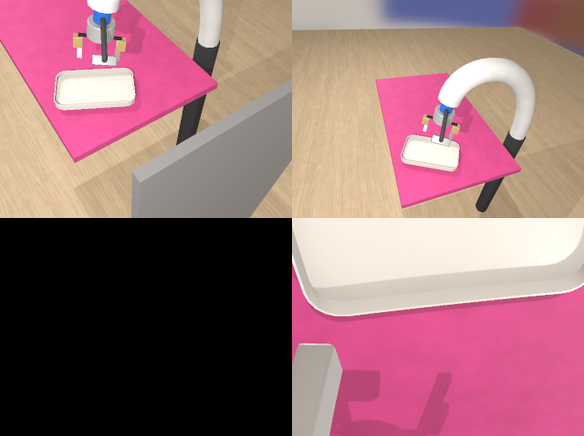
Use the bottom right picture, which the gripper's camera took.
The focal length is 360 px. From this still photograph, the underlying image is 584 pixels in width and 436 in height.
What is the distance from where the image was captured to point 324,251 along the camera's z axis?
0.905ft

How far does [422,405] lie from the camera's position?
462mm

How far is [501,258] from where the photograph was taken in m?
0.304

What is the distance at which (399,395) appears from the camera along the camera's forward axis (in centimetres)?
44.0

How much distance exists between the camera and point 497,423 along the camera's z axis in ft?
1.730

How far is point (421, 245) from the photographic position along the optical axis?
285mm

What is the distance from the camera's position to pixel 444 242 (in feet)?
0.936

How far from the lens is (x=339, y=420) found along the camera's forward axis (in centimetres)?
46.8

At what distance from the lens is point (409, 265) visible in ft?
0.977
